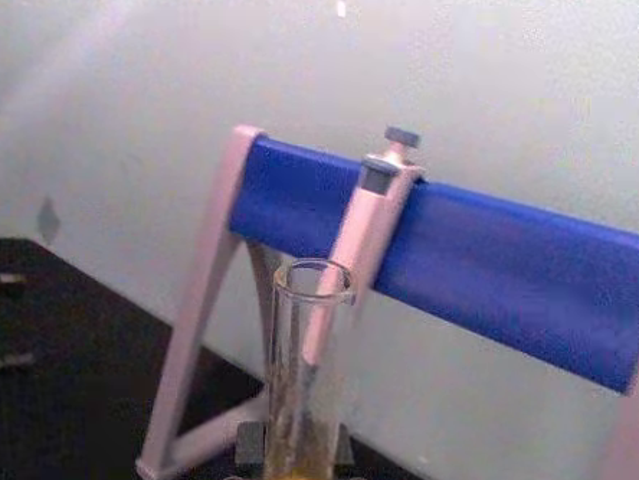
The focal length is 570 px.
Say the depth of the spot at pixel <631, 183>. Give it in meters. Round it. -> 0.36 meters
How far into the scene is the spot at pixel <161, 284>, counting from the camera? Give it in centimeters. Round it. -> 67 centimeters
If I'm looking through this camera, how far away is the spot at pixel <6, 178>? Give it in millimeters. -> 873 millimeters
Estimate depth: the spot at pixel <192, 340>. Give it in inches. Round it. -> 16 inches
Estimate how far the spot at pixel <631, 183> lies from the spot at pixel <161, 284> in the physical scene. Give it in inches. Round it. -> 20 inches
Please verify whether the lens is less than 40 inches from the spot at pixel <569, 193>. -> yes
